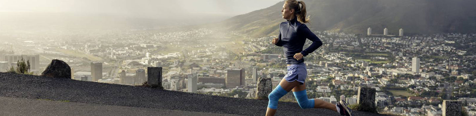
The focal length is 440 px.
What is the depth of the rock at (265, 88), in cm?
749.8
